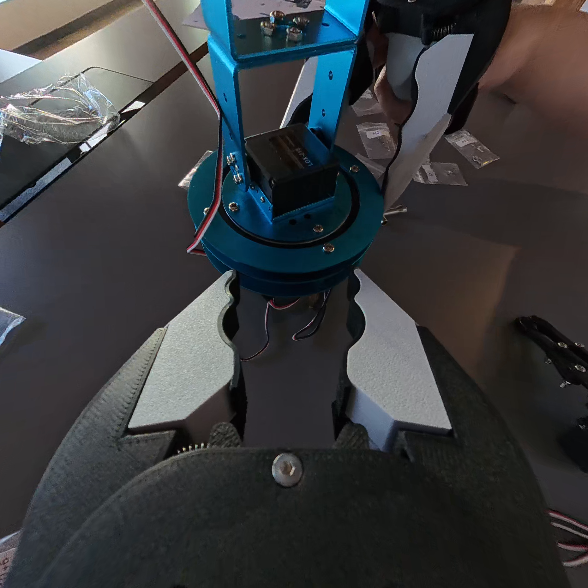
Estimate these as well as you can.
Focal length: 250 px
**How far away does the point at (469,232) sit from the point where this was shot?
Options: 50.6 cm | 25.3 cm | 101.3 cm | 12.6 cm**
25.3 cm

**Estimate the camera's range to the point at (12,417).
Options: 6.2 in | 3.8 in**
6.2 in

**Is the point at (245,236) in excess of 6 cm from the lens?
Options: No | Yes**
Yes

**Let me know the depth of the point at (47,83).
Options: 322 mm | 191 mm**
322 mm

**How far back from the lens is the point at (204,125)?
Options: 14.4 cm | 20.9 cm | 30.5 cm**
30.5 cm

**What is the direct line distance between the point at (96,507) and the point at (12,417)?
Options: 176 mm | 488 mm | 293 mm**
176 mm

